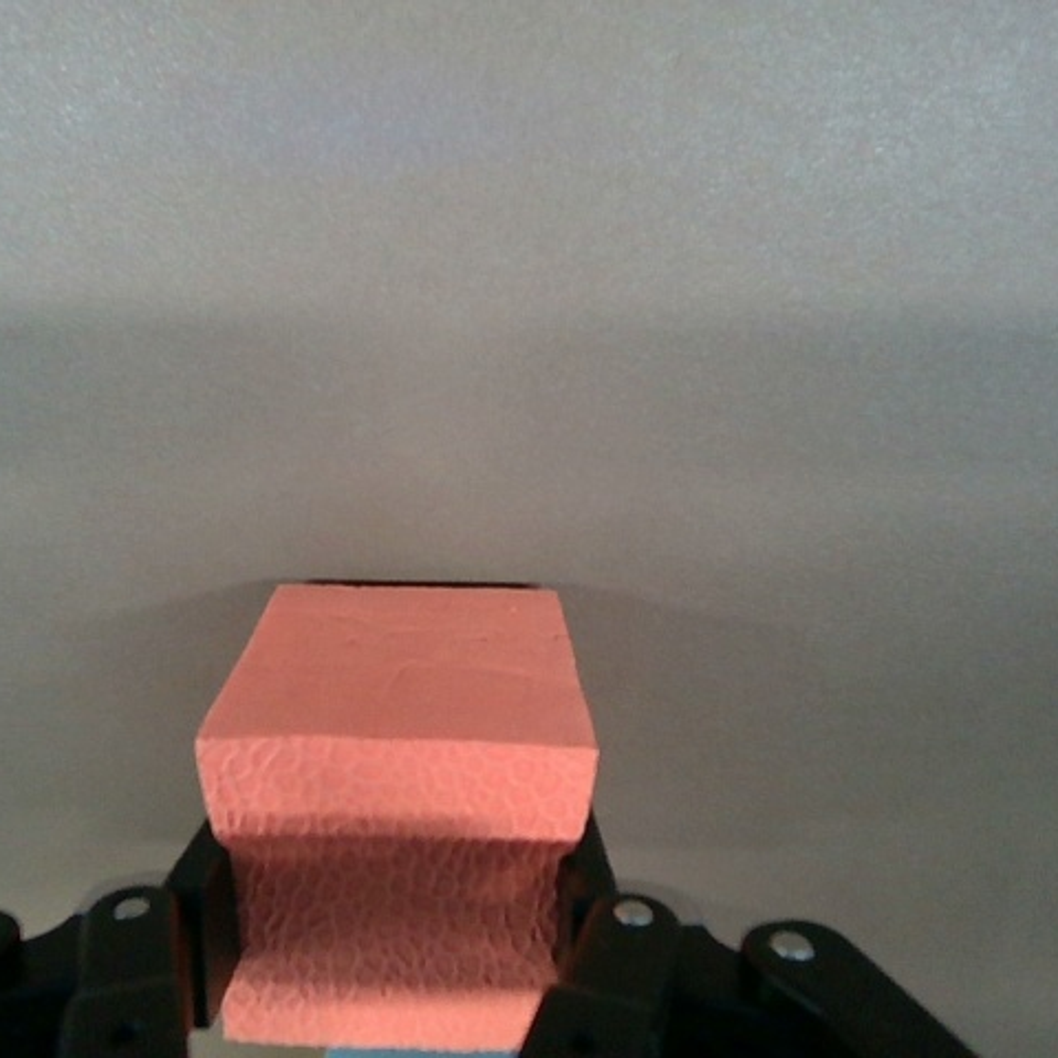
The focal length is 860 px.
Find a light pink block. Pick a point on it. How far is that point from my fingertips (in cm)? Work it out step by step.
Where the fingertips would meet: at (405, 861), depth: about 16.4 cm
Light pink block: at (395, 739), depth: about 12.5 cm
Ahead = object depth - fingertip depth = 12.5 - 16.4 = -3.9 cm
Right of the fingertips: about 0.1 cm
Down from the fingertips: about -3.3 cm
Total distance = sqrt(ahead^2 + right^2 + down^2) = sqrt((-3.9)^2 + 0.1^2 + (-3.3)^2) = 5.1 cm
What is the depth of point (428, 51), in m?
0.153
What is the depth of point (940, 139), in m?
0.157
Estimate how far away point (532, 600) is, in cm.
17.3
